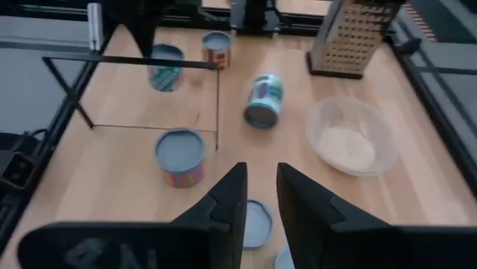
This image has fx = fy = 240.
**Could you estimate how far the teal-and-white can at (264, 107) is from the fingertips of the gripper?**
317mm in a straight line.

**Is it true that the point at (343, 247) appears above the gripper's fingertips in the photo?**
No.

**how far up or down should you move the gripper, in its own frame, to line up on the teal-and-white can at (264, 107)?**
The gripper should go 50mm down.

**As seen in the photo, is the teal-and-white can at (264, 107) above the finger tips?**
Yes.

